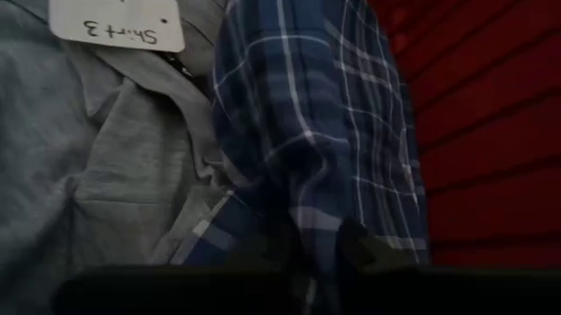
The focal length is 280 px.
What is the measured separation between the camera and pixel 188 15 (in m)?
0.199

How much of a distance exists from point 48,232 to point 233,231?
0.086 metres

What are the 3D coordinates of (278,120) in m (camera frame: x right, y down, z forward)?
(-0.001, -0.013, 0.092)

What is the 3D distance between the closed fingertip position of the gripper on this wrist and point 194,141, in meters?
0.085

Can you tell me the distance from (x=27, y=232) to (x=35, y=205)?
12 millimetres

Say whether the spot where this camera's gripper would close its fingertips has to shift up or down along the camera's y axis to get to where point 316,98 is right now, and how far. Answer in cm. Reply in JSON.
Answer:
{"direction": "up", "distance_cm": 4.0}

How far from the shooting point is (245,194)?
113 millimetres

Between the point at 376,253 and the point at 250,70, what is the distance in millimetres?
74

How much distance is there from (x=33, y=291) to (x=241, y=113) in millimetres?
118

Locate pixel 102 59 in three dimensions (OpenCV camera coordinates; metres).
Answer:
(-0.104, -0.058, 0.163)

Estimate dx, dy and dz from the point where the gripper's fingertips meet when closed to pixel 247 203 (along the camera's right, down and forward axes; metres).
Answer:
(-0.024, -0.002, 0.004)

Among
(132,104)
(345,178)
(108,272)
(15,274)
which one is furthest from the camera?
(132,104)

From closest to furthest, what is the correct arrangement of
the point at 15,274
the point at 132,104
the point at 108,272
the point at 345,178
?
the point at 108,272 → the point at 345,178 → the point at 15,274 → the point at 132,104

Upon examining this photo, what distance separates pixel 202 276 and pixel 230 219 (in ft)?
0.270

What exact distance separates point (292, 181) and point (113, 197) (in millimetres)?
98

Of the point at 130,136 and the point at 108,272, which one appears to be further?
the point at 130,136

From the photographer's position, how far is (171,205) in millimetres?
148

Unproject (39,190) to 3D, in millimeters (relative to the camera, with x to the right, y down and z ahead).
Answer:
(-113, 14, 130)

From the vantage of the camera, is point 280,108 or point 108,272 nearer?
point 108,272

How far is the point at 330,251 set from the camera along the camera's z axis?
3.10 inches

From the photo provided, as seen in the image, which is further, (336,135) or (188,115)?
(188,115)

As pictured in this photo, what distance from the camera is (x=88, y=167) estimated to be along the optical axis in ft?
0.457

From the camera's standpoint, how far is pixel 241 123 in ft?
0.359

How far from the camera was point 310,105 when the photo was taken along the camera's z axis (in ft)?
0.310

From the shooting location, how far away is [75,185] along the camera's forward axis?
0.136m

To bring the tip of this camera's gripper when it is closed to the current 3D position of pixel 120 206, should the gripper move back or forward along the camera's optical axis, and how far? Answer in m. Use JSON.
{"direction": "forward", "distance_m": 0.029}

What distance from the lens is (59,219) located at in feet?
0.426
